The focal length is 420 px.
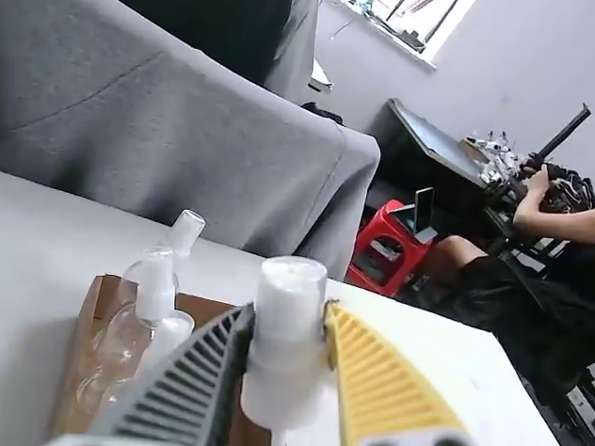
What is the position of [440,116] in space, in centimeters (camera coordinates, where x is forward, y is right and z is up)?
(245.4, 82.1, 61.5)

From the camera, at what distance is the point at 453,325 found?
2.320 feet

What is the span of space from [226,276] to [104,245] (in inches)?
5.32

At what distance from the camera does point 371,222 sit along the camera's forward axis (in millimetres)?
1708

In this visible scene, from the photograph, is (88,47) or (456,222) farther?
(456,222)

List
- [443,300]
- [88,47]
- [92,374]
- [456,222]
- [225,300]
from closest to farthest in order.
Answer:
[92,374]
[88,47]
[225,300]
[443,300]
[456,222]

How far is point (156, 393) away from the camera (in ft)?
0.28

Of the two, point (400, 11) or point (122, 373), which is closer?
point (122, 373)

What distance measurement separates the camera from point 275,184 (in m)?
0.49

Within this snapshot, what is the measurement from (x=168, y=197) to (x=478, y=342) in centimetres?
55.3

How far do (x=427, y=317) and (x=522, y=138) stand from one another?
229.2cm

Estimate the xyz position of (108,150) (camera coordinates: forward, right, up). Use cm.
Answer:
(44.4, -19.6, 7.6)

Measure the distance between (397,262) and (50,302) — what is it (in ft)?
4.88

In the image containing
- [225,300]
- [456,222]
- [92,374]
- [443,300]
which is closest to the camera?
[92,374]

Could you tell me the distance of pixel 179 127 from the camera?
438mm

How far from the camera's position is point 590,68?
7.773 ft

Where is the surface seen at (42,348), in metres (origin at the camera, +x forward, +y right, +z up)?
(0.326, -0.195, -0.096)

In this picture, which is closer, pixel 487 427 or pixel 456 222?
pixel 487 427

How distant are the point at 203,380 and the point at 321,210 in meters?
0.45

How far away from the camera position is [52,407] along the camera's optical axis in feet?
0.98

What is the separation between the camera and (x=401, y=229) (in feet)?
5.53

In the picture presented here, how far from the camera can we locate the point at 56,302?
36.2 cm

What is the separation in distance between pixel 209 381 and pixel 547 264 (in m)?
1.86
